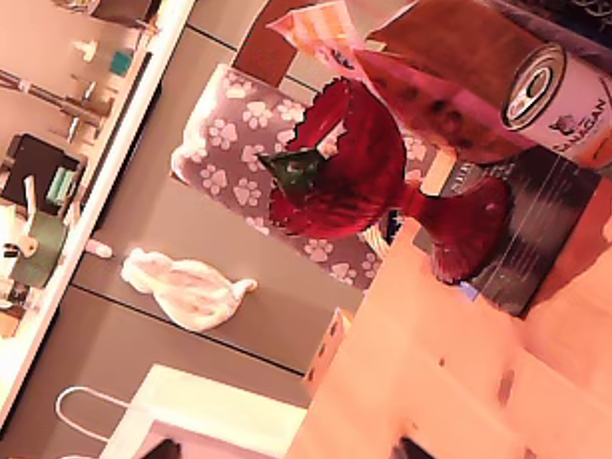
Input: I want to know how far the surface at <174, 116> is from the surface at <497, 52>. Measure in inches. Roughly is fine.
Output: Around 54 in.
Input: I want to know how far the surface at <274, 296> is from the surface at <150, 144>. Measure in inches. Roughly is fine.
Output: Around 17 in.
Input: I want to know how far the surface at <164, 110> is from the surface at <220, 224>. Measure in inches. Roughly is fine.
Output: Around 11 in.
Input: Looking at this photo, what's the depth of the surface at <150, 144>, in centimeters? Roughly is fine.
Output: I'd say 189 cm.
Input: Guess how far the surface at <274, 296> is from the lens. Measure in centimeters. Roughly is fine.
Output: Somewhere near 202 cm.
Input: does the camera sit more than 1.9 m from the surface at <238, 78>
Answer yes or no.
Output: no
